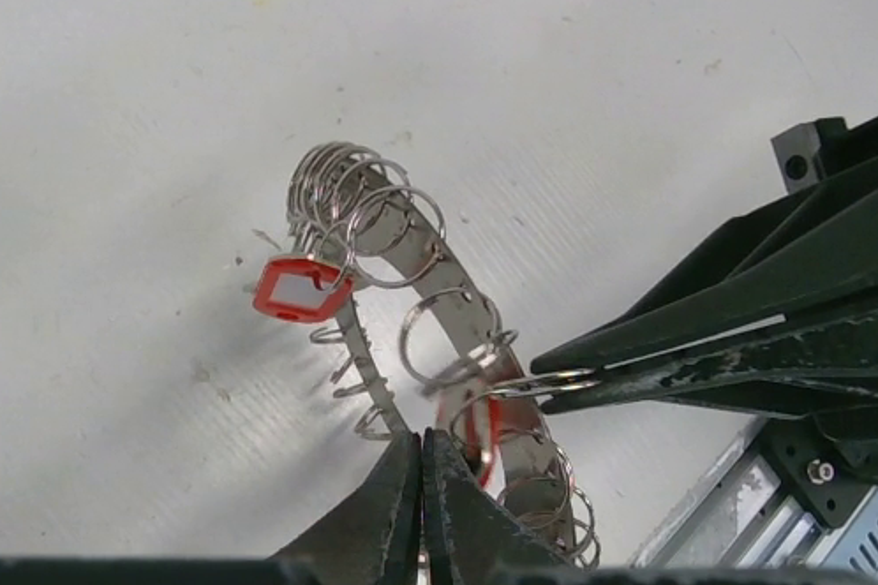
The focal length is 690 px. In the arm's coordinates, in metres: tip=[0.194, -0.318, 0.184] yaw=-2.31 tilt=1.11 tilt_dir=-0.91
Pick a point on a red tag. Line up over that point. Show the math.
Red tag: pixel (297, 289)
Spot straight below the gripper: (302, 470)
Gap right in the picture ~ -0.026 m
Gap up in the picture ~ 0.039 m
Picture right, in the arm's axes = (cos(yaw), sin(yaw)) = (cos(-2.31), sin(-2.31)) = (-0.674, -0.739)
Picture up, in the arm's axes = (-sin(yaw), cos(yaw)) = (0.739, -0.674)
Move = gap right * picture right + gap up * picture up = -0.026 * (-0.674, -0.739) + 0.039 * (0.739, -0.674) = (0.046, -0.007) m
New position = tip + move = (0.194, -0.318) + (0.046, -0.007) = (0.240, -0.325) m
Length of the move = sqrt(0.046**2 + (-0.007)**2) = 0.047 m
Lined up already (within 0.02 m)? 0.047 >= 0.02, so no
